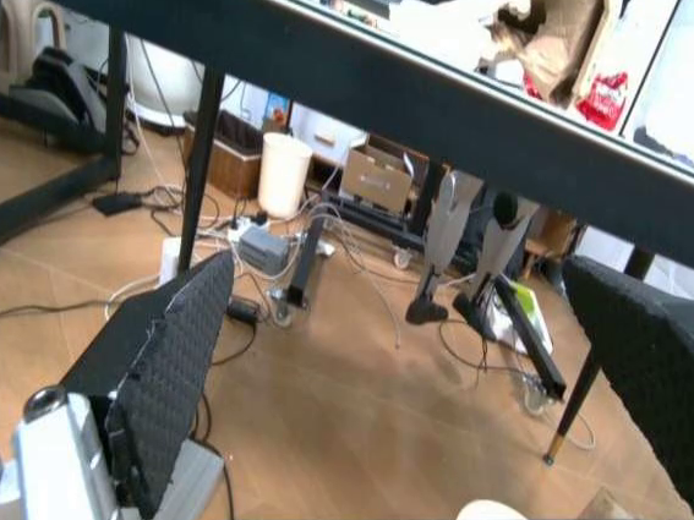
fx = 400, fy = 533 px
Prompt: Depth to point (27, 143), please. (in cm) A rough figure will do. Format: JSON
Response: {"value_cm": 174}

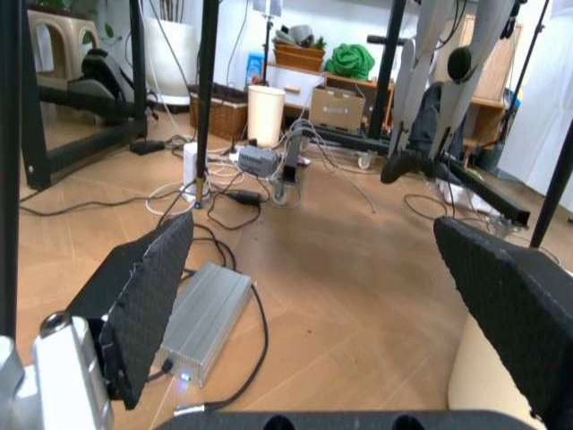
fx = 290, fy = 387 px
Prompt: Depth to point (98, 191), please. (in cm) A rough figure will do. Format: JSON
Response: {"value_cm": 110}

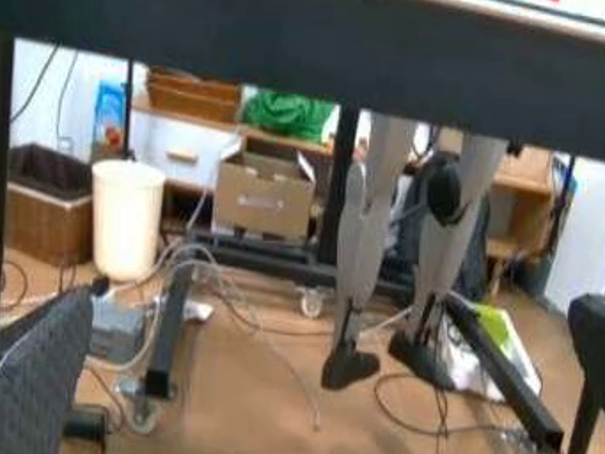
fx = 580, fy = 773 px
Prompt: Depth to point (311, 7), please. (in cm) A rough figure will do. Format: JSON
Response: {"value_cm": 25}

